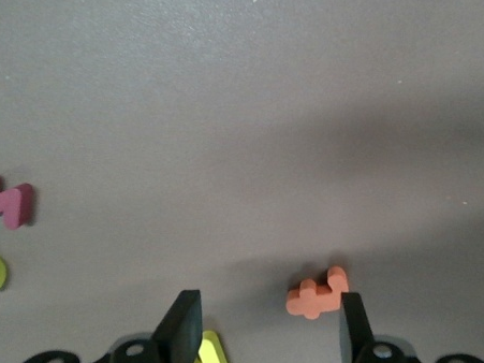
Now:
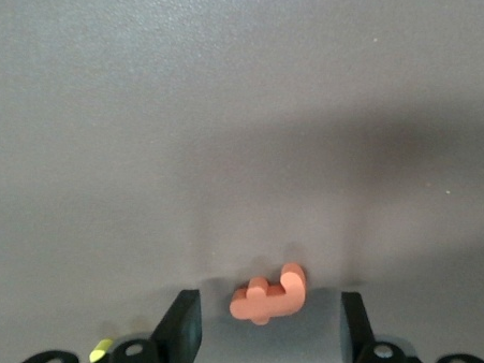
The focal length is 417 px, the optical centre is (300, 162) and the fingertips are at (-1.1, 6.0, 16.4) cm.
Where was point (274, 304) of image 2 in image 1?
[323, 301]
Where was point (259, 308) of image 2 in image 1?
[310, 305]
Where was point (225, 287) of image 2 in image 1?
[280, 287]
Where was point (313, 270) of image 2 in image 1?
[353, 269]
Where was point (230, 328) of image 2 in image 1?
[285, 322]
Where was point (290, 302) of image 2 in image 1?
[336, 299]
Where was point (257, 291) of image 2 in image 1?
[307, 291]
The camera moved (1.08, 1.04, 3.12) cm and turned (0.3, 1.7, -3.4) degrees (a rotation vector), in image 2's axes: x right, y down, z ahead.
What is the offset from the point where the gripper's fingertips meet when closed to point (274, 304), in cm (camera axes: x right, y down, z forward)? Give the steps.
Same point in image 1: (323, 301)
Lens distortion: small
Without the rotation = (323, 301) rotated by (-0.3, -1.7, 3.4) degrees = (302, 304)
Parallax in x = 302 - 274 = 28 px
Pixels from centre = 302 - 300 = 2 px
Depth = (focal length * move right - pixels from centre * move ahead) / parallax = (417 * 1.08 - 2 * 3.12) / 28 = (450.36 - 6.24) / 28 = 444.12 / 28 = 15.9 cm
Right of the camera = (x - centre x) * depth / focal length = (274 - 300) * 15.9 / 417 = -1.0 cm
Down from the camera = (y - centre y) * depth / focal length = (304 - 162) * 15.9 / 417 = 5.4 cm
From the fingertips = (right, down, depth) - fingertips = (-1.0, 5.4, 15.9) - (-1.1, 6.0, 16.4) = (0.1, -0.6, -0.5) cm
Between the fingers? yes
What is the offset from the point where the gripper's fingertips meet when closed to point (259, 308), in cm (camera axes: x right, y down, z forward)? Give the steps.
Same point in image 1: (310, 305)
Lens distortion: small
Without the rotation = (310, 305) rotated by (-0.3, -1.7, 3.4) degrees = (289, 307)
Parallax in x = 289 - 259 = 30 px
Pixels from centre = 289 - 300 = -11 px
Depth = (focal length * move right - pixels from centre * move ahead) / parallax = (417 * 1.08 - (-11) * 3.12) / 30 = (450.36 - (-34.32)) / 30 = 484.68 / 30 = 16.2 cm
Right of the camera = (x - centre x) * depth / focal length = (259 - 300) * 16.2 / 417 = -1.6 cm
Down from the camera = (y - centre y) * depth / focal length = (308 - 162) * 16.2 / 417 = 5.7 cm
From the fingertips = (right, down, depth) - fingertips = (-1.6, 5.7, 16.2) - (-1.1, 6.0, 16.4) = (-0.5, -0.3, -0.2) cm
Between the fingers? yes
